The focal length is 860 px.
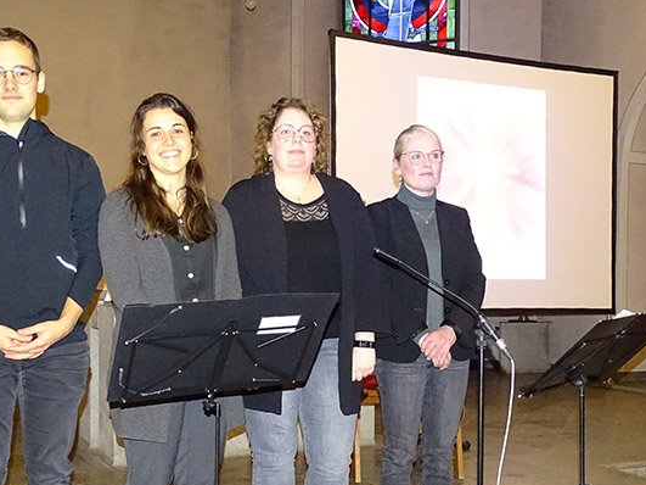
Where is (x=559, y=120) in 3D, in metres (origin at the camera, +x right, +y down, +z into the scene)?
(1.55, -0.80, 5.75)

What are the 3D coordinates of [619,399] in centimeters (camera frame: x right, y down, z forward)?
(229, 121, 660)

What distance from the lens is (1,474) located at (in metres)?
2.22

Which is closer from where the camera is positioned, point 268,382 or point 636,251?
point 268,382

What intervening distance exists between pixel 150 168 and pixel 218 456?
806mm

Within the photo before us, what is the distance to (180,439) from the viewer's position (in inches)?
93.4

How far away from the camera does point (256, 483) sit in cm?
255

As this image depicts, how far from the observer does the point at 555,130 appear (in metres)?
5.74

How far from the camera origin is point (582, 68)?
5.74m

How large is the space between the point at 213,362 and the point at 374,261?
841mm

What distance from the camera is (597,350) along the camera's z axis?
94.4 inches

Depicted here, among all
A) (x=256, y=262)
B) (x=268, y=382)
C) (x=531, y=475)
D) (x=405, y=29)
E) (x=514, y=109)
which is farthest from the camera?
(x=405, y=29)

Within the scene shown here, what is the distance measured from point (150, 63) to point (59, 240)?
6977mm

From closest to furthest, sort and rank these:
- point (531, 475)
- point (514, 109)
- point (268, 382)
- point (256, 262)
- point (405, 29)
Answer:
1. point (268, 382)
2. point (256, 262)
3. point (531, 475)
4. point (514, 109)
5. point (405, 29)

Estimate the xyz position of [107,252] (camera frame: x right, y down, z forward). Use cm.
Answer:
(-57, 3, 230)

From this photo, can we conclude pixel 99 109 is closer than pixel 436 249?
No

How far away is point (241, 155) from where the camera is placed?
9.34 meters

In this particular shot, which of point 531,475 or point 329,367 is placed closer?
point 329,367

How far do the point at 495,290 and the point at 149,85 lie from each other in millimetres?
4880

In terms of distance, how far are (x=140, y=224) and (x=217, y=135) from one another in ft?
23.3

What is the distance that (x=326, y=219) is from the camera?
258cm

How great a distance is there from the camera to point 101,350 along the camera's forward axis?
13.2 ft

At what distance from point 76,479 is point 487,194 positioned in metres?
2.96
